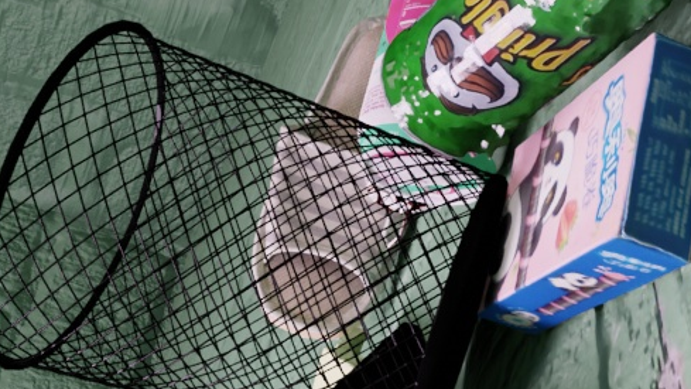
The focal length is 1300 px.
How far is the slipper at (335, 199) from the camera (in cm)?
96.5
